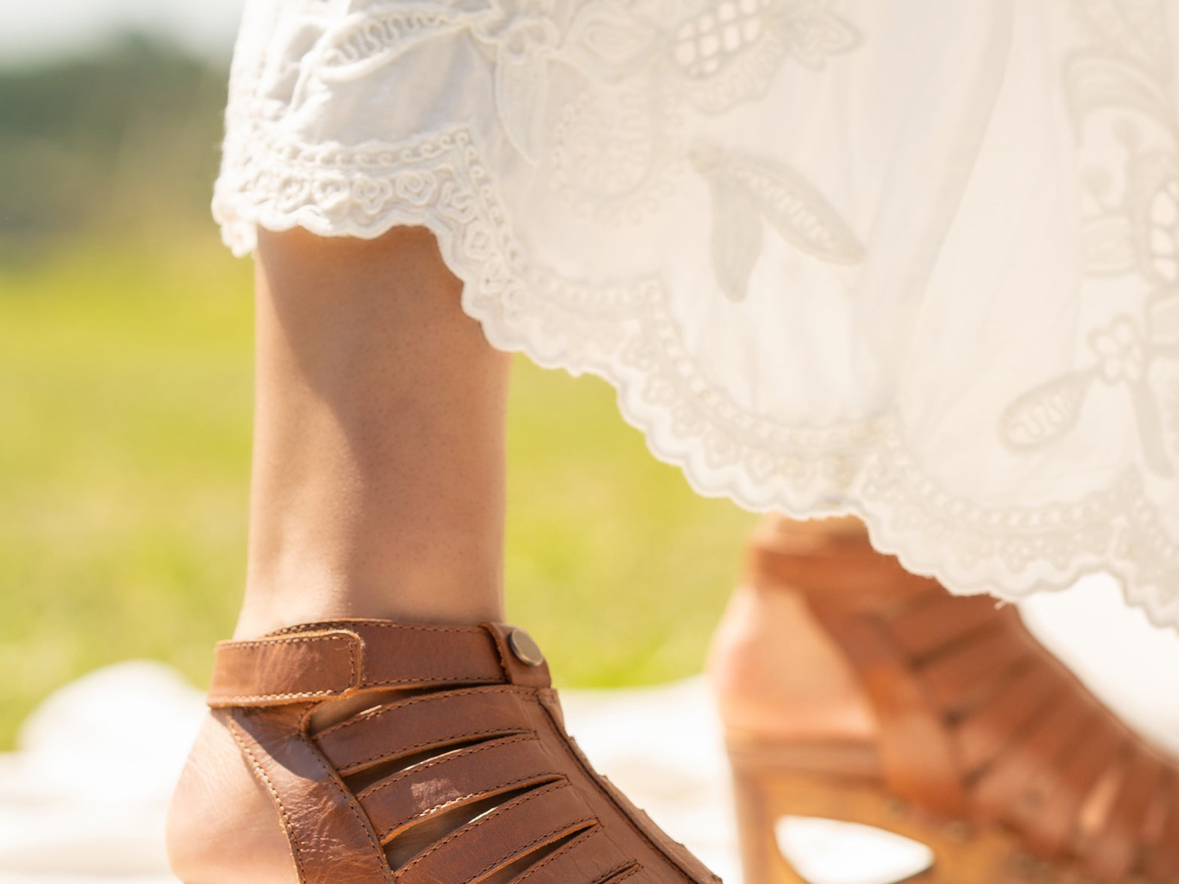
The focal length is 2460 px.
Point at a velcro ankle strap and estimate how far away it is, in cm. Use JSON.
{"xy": [369, 660], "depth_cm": 78.0}
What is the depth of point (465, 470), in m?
0.802
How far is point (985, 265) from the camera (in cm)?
83.0
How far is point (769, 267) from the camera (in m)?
0.825
